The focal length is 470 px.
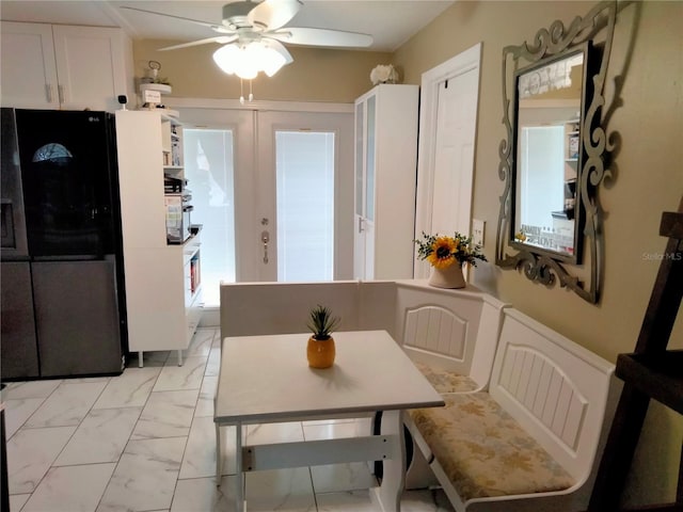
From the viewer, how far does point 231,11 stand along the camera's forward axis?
2.04 m

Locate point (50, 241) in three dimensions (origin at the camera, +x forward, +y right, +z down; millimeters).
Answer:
(3227, -1983, -98)

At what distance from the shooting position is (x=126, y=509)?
82.8 inches

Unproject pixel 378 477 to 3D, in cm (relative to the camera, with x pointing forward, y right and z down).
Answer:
(234, 18, 110)

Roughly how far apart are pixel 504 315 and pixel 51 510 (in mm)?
2234

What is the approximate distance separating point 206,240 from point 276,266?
0.69 meters

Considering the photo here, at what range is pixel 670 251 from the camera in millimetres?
1036

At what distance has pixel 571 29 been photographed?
1857 mm

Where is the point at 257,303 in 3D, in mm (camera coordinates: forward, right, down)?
(2611, -462, 262)

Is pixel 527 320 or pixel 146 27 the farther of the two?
pixel 146 27

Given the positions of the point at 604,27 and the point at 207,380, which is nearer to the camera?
the point at 604,27

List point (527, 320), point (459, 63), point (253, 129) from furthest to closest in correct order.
1. point (253, 129)
2. point (459, 63)
3. point (527, 320)

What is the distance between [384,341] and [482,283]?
2.66ft

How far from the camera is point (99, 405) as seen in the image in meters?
3.00

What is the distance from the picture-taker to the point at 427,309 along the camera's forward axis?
261 cm

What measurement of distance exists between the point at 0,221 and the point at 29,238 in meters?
0.20

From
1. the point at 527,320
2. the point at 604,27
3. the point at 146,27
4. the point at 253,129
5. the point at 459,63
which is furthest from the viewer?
the point at 253,129

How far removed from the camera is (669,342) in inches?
57.0

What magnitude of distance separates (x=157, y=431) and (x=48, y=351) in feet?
4.03

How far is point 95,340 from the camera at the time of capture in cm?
338

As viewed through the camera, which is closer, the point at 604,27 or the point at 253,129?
the point at 604,27

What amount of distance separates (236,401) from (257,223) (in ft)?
9.55

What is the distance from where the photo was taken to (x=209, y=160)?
4246 millimetres
